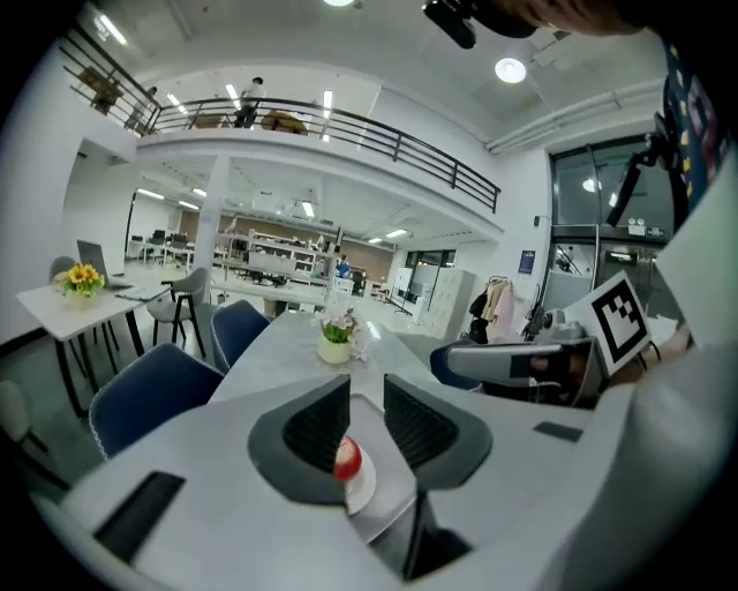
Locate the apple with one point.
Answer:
(347, 461)

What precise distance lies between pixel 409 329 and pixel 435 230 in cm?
281.1

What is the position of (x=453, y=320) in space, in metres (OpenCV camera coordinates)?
(2.029, 0.670, 3.863)

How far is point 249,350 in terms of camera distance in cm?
49.7

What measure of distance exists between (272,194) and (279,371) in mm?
2486

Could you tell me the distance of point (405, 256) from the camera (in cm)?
618.4

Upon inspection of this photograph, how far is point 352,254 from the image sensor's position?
6208 millimetres

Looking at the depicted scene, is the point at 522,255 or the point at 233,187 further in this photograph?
the point at 233,187

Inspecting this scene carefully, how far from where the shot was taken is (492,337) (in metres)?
2.765

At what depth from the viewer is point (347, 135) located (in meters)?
2.347

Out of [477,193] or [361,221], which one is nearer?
[477,193]

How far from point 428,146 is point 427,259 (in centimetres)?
377.2

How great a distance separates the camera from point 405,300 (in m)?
5.961

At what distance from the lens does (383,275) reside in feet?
21.688

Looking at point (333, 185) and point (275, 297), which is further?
point (333, 185)

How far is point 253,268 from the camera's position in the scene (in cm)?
226.0

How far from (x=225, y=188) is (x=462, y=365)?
3.322m

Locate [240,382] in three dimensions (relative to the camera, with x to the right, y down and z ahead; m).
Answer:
(-0.322, 0.229, 0.353)
